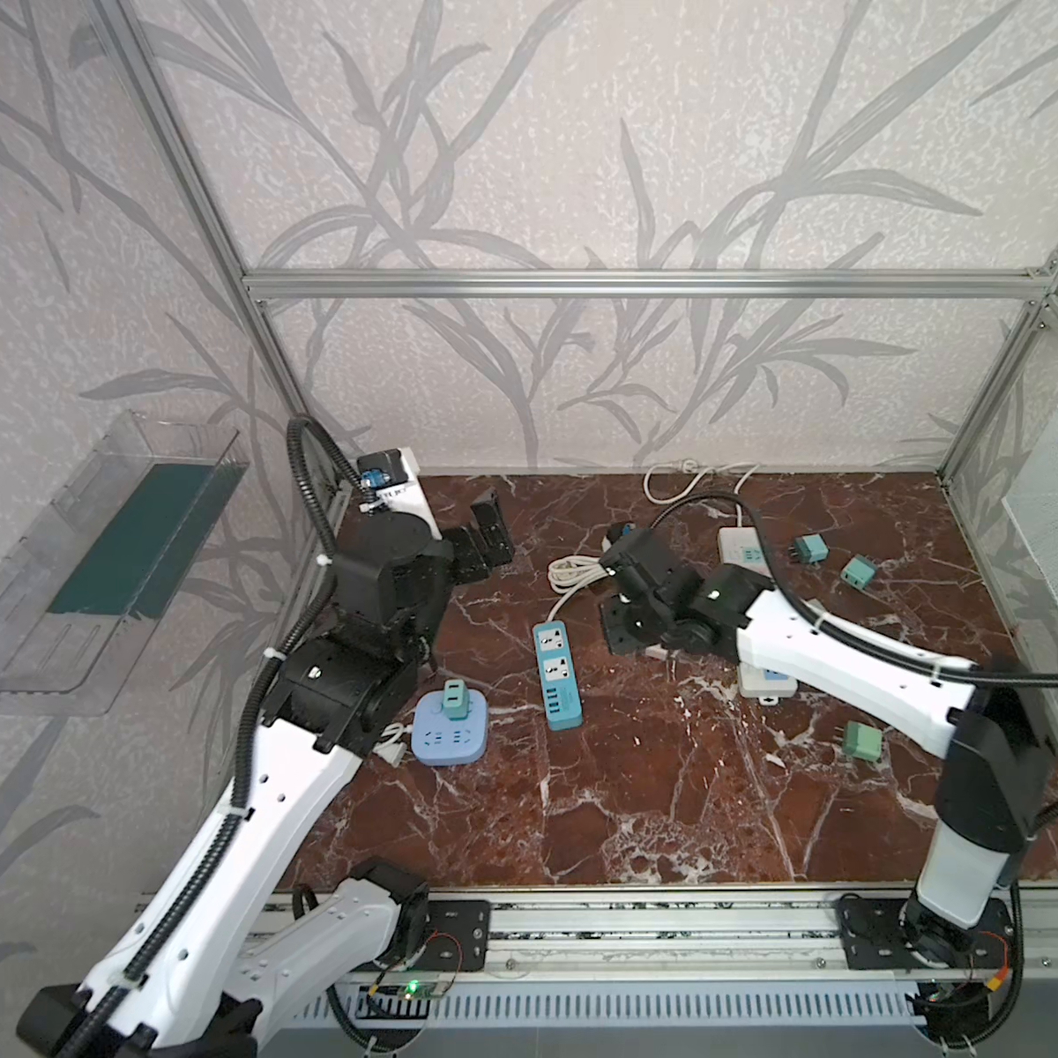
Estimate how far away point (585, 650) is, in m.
1.009
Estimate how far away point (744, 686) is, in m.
0.938
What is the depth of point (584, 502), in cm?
121.3
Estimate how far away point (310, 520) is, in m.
0.454
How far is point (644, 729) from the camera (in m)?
0.927
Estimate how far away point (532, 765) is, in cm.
89.1
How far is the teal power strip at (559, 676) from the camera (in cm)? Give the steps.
True span ≈ 16.6 cm
Edges: (550, 622), (568, 729)
Apparent span = √((568 − 550)² + (729 − 622)²) = 109 px
Focal length ≈ 650 px
Distance from the camera = focal length × true span / apparent span = 650 × 16.6 / 109 = 99.0 cm
